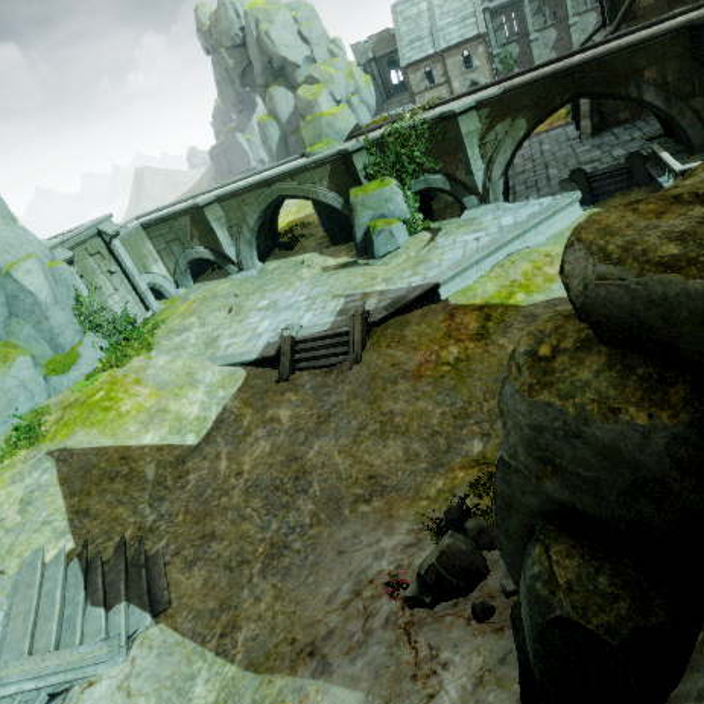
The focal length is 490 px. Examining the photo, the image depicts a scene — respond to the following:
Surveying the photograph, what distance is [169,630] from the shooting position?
11.3 m

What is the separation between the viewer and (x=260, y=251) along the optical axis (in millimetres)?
29427

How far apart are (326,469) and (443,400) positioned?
3953 millimetres

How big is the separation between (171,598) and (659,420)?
1197 centimetres

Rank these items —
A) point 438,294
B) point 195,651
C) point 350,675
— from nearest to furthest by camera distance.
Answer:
point 350,675 < point 195,651 < point 438,294

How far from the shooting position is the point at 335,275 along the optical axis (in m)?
23.0

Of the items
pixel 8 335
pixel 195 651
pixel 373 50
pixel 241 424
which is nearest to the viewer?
pixel 195 651

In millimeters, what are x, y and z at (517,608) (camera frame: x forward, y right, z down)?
(5437, 1720, 2636)

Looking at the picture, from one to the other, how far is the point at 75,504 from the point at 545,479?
1498 centimetres

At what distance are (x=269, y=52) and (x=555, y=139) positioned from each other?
1438 inches

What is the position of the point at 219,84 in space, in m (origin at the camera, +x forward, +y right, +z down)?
(68.59, -19.83, -40.26)

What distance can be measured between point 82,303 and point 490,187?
63.9 feet

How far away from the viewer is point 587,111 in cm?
2550

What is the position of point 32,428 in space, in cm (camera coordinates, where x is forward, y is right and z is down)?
(1830, -1195, 276)

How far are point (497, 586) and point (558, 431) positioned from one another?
477 cm

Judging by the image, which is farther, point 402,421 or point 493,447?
point 402,421

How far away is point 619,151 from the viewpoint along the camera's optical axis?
74.5 feet

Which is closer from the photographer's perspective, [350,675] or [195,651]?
[350,675]

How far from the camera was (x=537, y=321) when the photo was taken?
188 inches

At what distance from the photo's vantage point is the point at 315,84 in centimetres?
5000

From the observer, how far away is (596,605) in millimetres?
3852

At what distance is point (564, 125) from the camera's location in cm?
3002

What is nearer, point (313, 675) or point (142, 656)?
point (313, 675)
